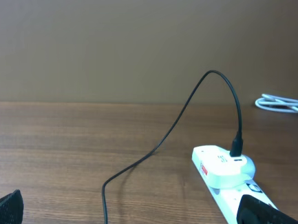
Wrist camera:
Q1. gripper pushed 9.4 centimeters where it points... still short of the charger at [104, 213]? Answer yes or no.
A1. yes

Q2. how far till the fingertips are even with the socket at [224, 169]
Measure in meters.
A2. around 0.17 meters

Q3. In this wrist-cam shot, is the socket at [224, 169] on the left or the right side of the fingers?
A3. right

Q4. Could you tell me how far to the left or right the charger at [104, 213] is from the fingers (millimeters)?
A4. 35 millimeters to the left

